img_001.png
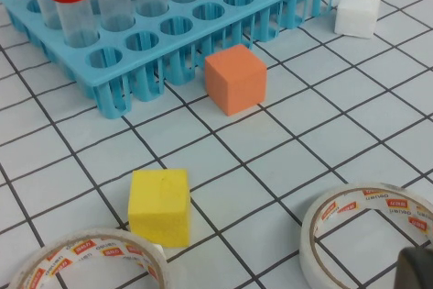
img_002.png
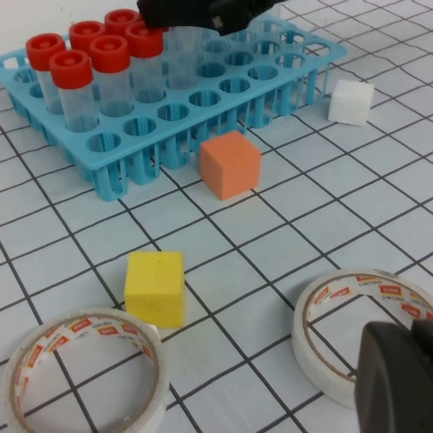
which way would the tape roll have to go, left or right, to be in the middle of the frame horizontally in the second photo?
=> left
